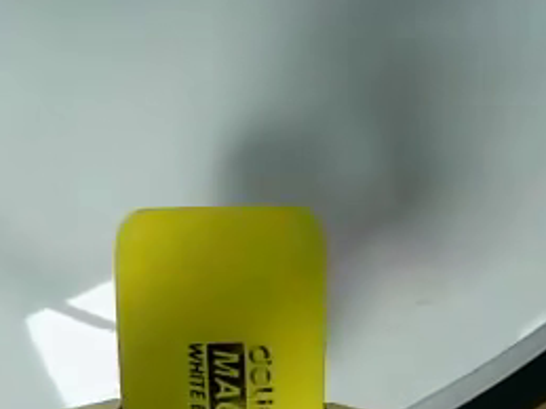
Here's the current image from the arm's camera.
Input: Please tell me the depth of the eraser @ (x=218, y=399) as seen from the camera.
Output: roughly 8.6 centimeters
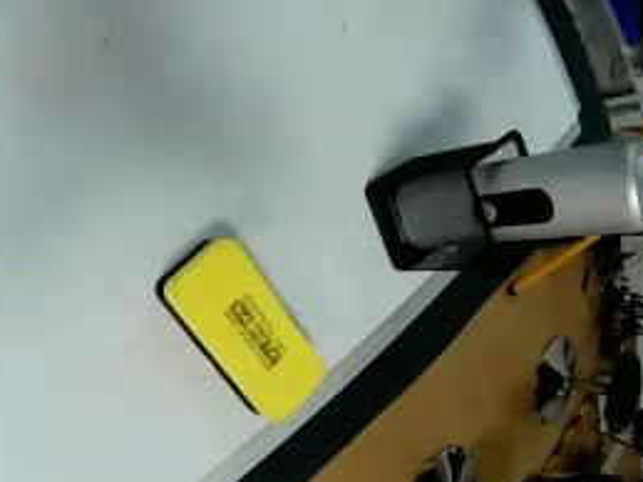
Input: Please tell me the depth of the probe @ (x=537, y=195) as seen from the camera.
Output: roughly 27.7 centimeters
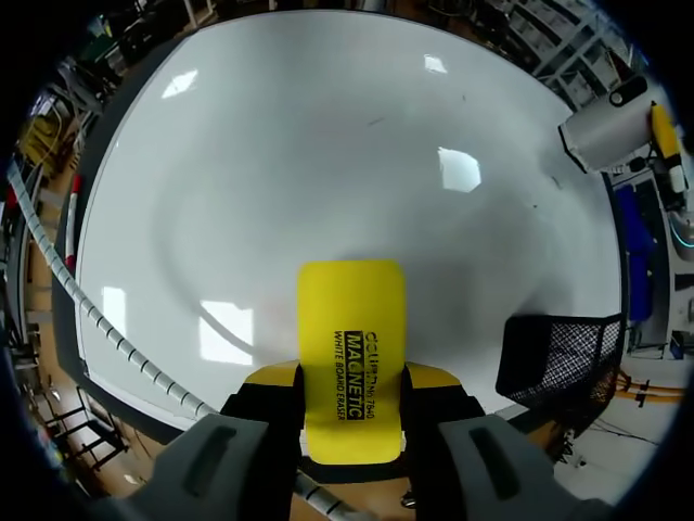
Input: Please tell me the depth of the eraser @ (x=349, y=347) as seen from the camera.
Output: roughly 9.1 centimeters
